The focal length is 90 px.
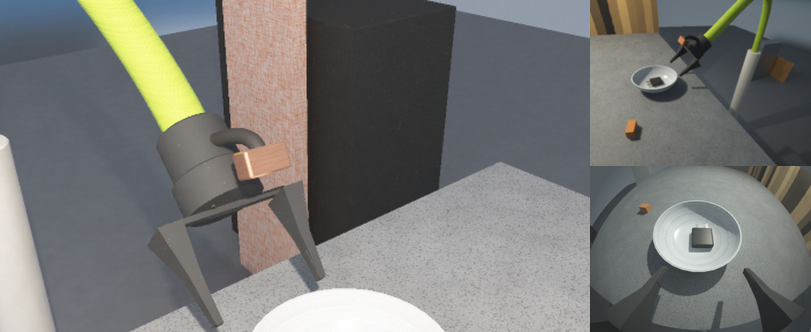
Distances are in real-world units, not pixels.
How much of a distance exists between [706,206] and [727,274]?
0.542 ft

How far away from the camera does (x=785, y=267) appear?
17.3cm

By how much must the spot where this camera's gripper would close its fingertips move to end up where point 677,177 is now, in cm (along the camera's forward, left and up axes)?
(28.5, 15.0, 46.5)

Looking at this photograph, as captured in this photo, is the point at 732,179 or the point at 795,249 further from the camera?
the point at 732,179

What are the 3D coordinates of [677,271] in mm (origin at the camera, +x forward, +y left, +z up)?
(156, 44, -43)

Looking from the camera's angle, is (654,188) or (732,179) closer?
(654,188)

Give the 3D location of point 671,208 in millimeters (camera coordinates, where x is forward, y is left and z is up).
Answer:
(171, 65, 92)

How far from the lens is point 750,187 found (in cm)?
42.9

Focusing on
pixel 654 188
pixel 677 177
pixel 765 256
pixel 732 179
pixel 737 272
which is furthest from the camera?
pixel 732 179

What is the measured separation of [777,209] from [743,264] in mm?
524

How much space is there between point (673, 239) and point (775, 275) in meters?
0.28

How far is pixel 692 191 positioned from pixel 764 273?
375mm

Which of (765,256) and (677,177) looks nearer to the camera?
(765,256)

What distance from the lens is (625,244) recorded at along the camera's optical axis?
0.17 m

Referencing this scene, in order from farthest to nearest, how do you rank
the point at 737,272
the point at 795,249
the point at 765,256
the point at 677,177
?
the point at 677,177 > the point at 795,249 > the point at 765,256 > the point at 737,272

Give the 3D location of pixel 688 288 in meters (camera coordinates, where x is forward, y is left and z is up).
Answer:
(0.143, 0.022, -0.072)

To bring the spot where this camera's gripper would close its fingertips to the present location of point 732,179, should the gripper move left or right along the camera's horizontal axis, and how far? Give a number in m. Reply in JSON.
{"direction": "right", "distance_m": 0.231}

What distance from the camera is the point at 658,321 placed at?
0.352ft

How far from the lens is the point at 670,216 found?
0.592ft

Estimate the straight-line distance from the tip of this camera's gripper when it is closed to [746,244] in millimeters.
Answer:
145

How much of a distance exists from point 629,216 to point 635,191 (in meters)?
0.26

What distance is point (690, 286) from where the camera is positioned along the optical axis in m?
0.14

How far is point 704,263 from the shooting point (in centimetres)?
15.1

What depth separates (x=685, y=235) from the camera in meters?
0.19

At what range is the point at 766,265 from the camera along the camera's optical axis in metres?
0.17

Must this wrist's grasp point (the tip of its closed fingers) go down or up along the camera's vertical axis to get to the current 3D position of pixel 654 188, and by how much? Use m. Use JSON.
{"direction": "up", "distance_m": 0.332}

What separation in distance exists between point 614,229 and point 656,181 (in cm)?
39.2
